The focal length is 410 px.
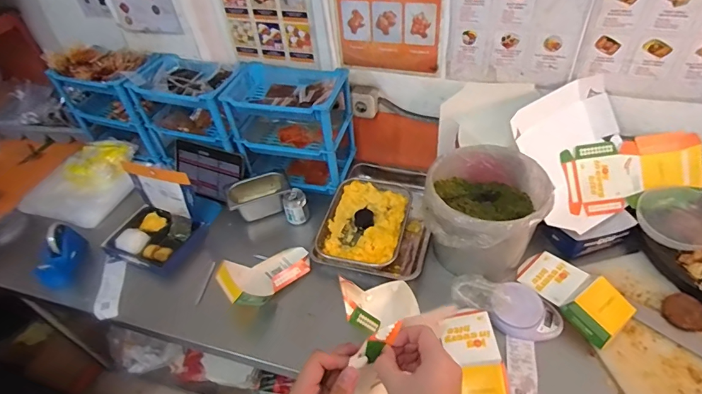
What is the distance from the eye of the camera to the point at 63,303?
1038 millimetres

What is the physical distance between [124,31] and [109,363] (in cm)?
125.5

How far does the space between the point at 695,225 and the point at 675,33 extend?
0.443m

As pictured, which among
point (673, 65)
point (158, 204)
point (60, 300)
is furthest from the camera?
point (158, 204)

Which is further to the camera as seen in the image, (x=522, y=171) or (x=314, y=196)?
(x=314, y=196)

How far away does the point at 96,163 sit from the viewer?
1288 millimetres

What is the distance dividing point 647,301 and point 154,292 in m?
1.203

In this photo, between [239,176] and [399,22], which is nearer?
[399,22]

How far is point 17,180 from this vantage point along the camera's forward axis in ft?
4.629

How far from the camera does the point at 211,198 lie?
4.197 ft

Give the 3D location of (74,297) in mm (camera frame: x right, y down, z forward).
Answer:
(-713, 259, 1048)

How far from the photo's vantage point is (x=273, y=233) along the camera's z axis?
1183 millimetres

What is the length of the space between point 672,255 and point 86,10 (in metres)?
1.903

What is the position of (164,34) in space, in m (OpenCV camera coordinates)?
(-0.565, -0.494, 1.233)

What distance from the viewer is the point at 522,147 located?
3.213 ft

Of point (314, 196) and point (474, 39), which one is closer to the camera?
point (474, 39)

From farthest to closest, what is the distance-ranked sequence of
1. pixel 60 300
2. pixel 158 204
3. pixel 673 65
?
pixel 158 204 → pixel 60 300 → pixel 673 65

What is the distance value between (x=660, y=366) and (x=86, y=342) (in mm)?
1805

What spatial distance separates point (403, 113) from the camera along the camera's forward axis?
1231mm

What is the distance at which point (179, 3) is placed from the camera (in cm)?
116.5

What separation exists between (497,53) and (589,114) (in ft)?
0.902

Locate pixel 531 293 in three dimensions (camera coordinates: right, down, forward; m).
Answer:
(0.392, 0.210, 0.882)

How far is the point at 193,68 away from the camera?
1.245m
